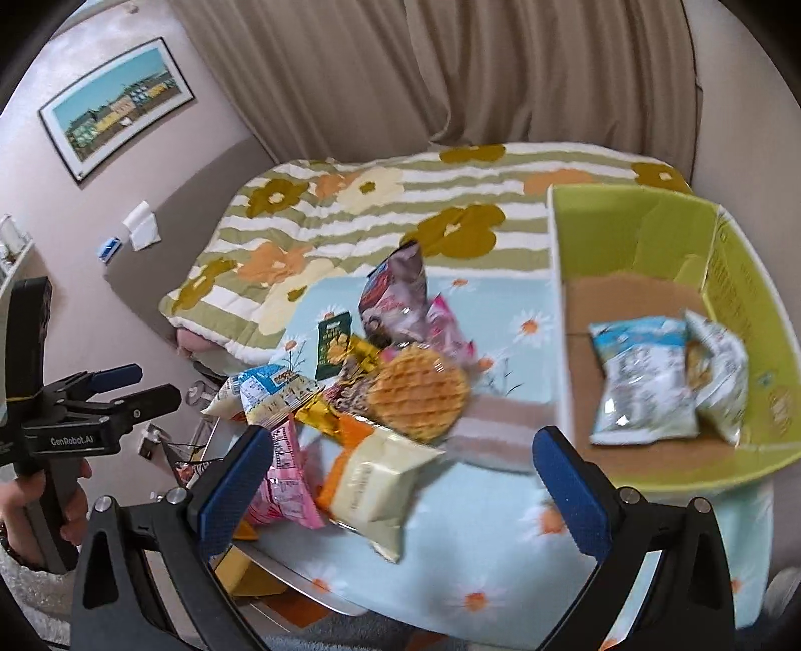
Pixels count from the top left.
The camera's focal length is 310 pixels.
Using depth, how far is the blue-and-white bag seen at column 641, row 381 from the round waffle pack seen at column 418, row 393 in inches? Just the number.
8.1
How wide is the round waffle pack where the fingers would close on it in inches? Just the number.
3.3
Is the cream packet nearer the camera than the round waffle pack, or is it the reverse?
cream packet
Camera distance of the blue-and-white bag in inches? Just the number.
8.0
